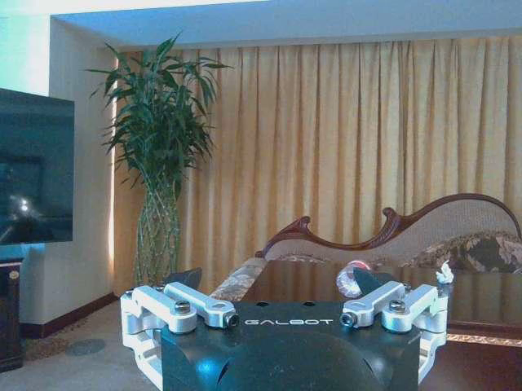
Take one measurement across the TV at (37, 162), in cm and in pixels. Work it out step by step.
Physical size: about 92.7 cm
Edges: (37, 95), (37, 242)
Size in pixels = 242 - 95 = 147 px
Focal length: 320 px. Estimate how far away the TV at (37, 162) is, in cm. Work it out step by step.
Depth = focal length * physical size / size in pixels = 320 * 92.7 / 147 = 201.8 cm
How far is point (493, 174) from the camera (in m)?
2.549
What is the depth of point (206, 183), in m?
2.867
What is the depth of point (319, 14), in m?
2.217
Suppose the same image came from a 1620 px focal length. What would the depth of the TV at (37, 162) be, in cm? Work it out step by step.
Depth = focal length * physical size / size in pixels = 1620 * 92.7 / 147 = 1021.6 cm
